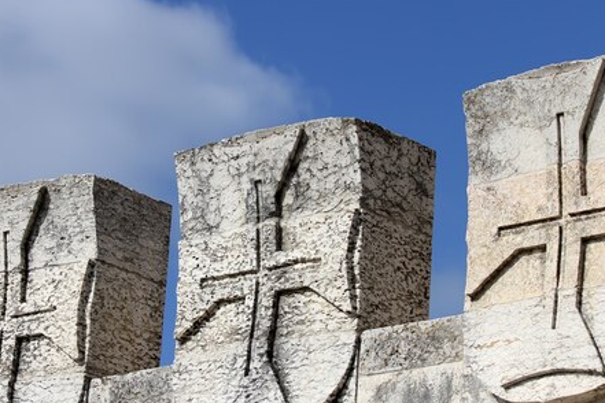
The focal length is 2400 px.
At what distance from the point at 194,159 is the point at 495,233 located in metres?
1.78

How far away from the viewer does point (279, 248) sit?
1060 cm

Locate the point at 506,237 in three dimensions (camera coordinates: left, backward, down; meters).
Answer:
(-0.84, -9.86, 0.15)

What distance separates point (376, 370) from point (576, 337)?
1.09 meters

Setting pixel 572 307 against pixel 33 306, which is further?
pixel 33 306

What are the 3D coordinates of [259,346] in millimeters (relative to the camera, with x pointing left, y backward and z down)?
(186, -10485, 632)

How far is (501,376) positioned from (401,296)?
94cm

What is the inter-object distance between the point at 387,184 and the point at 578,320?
139 cm

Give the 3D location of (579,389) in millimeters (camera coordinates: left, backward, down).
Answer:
(-1078, -9363, 734)

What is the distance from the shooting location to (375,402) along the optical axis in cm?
1016

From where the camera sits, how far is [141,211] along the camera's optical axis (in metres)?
11.6

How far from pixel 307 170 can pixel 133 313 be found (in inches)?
54.8

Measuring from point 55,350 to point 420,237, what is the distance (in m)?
1.92

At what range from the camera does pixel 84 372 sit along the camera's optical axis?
36.7 feet

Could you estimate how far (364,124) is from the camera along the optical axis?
414 inches

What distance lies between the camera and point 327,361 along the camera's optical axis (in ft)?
33.8

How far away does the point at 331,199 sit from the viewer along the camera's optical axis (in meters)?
10.5

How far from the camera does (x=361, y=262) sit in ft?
33.8

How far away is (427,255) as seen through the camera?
1063 centimetres
